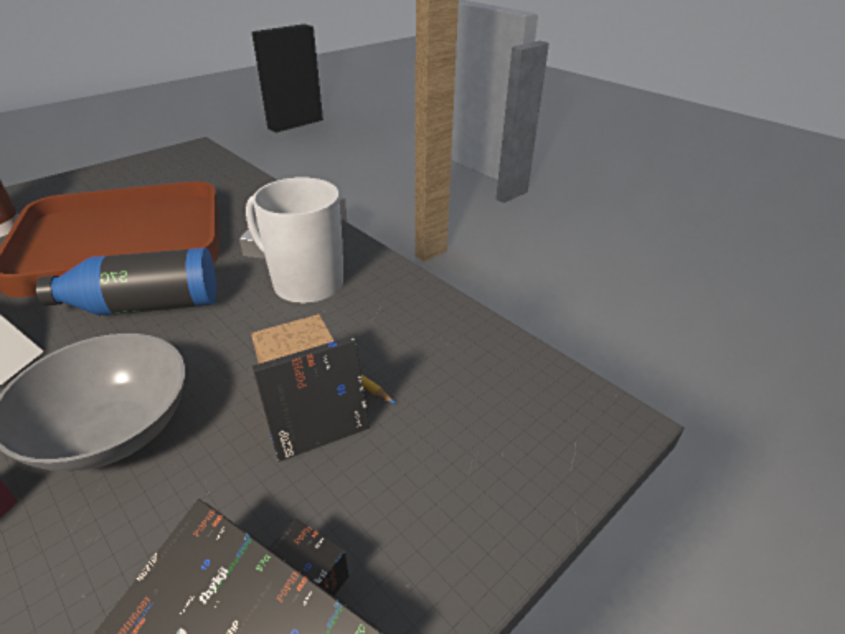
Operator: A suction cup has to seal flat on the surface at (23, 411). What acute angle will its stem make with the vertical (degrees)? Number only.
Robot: 60
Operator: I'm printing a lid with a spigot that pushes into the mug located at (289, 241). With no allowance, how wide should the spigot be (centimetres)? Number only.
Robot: 8
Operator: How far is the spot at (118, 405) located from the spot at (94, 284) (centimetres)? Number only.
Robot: 14
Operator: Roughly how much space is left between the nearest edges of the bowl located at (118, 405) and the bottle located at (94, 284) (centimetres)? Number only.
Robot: 7
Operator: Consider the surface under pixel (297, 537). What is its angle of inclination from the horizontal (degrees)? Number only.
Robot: 0
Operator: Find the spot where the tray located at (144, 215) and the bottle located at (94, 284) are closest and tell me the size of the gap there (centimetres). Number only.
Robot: 2
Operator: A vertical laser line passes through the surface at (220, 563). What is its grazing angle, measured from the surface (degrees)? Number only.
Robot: 70
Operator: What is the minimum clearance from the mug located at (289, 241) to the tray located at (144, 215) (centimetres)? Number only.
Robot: 6
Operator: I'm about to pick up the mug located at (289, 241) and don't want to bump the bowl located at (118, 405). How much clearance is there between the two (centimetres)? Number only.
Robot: 14
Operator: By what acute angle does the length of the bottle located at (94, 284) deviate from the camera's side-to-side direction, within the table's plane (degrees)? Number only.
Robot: 11
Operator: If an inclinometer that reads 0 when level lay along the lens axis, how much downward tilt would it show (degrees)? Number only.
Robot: 39
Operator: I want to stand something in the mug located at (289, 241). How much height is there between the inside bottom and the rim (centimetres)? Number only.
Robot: 10
